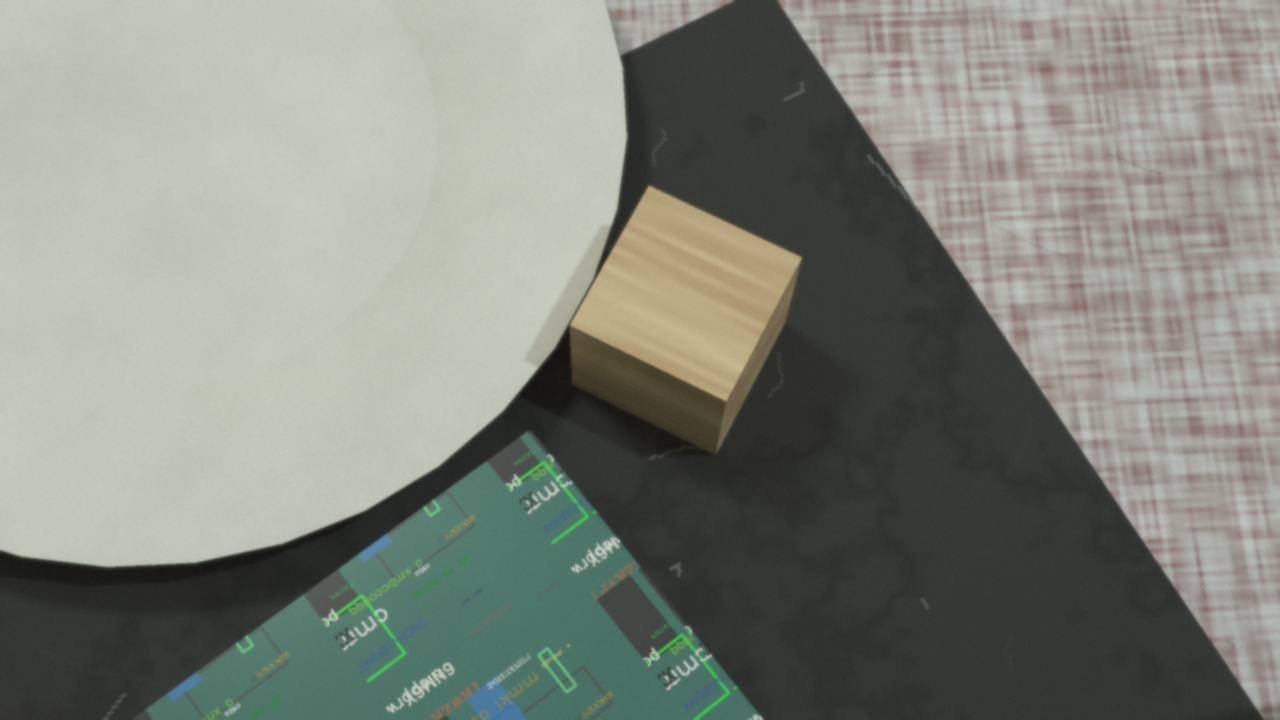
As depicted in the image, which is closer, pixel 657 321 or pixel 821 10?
pixel 657 321

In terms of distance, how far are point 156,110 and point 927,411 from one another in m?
0.23

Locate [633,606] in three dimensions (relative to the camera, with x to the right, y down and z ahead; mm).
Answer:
(-2, 59, 434)

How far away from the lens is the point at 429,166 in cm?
49.3

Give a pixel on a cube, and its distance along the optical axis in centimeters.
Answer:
(681, 319), 43.8 centimeters

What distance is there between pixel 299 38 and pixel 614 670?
20.2cm

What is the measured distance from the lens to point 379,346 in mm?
469

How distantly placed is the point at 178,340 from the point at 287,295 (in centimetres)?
3.1

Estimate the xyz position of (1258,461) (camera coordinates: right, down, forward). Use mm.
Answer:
(162, 27, 473)

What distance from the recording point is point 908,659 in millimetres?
452

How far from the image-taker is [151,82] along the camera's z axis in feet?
1.64

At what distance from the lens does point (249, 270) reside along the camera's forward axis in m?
0.48

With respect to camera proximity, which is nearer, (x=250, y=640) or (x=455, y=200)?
(x=250, y=640)

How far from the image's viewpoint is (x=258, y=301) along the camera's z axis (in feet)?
1.57

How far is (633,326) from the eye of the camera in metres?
0.44

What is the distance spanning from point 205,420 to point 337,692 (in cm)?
8.3

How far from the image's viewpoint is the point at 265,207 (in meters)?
0.49

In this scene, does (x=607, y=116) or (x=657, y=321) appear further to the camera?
(x=607, y=116)
